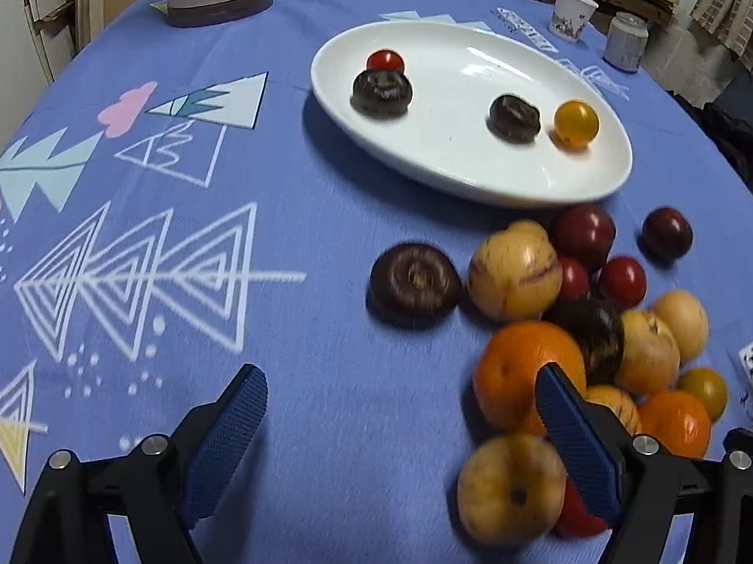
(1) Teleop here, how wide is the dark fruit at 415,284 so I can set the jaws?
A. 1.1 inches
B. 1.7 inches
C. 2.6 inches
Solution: B
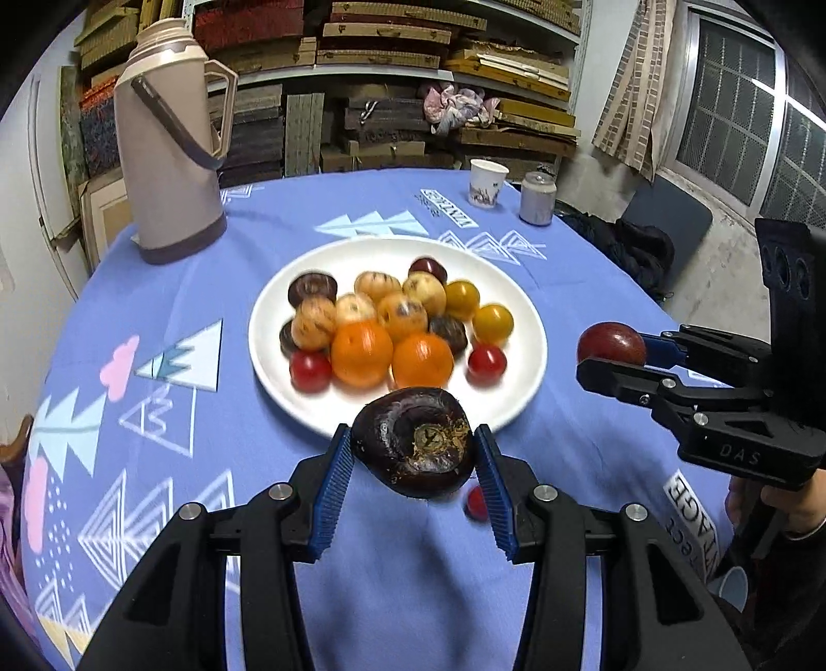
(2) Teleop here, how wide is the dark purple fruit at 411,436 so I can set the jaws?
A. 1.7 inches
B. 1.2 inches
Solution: A
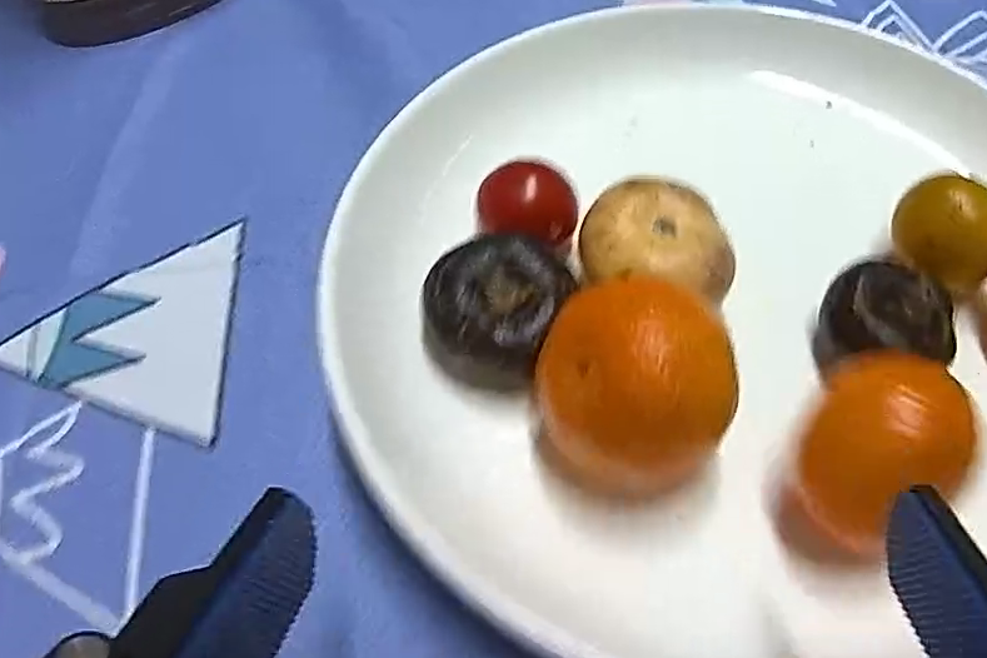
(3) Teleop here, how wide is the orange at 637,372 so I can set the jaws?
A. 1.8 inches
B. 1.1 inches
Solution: A
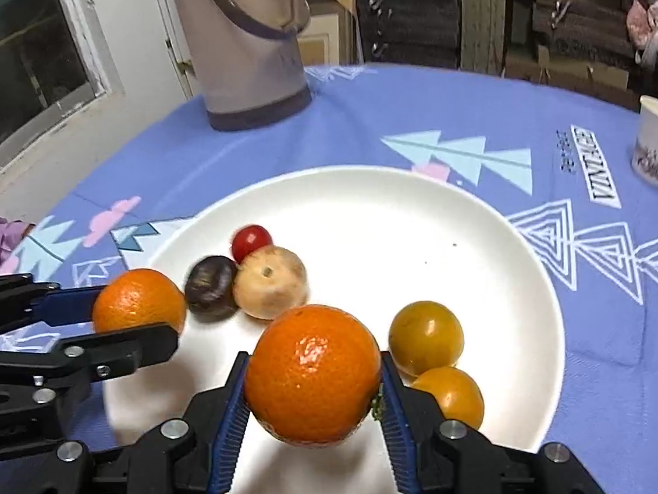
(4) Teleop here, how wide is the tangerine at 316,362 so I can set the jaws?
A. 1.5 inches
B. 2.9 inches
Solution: A
